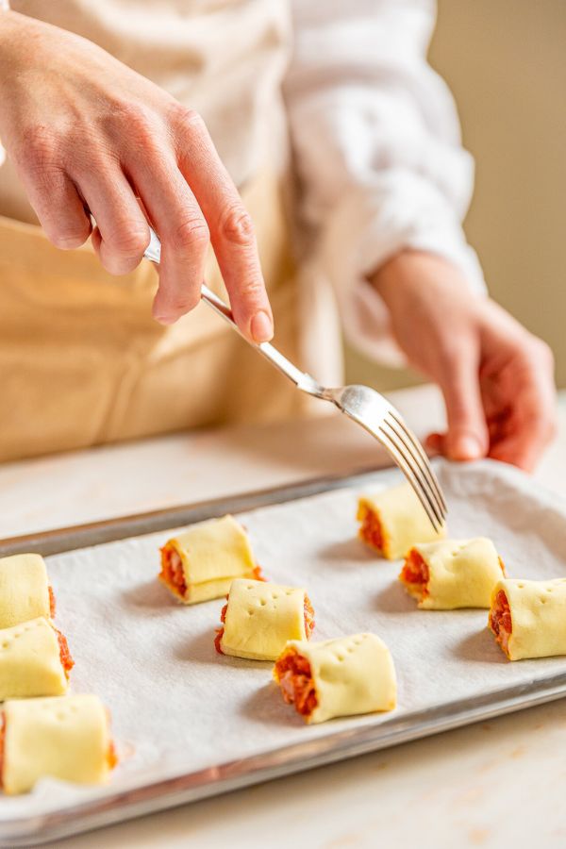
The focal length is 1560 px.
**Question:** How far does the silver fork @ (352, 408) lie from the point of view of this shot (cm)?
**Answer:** 65.9 cm.

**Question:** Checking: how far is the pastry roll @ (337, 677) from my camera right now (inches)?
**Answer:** 21.8 in.

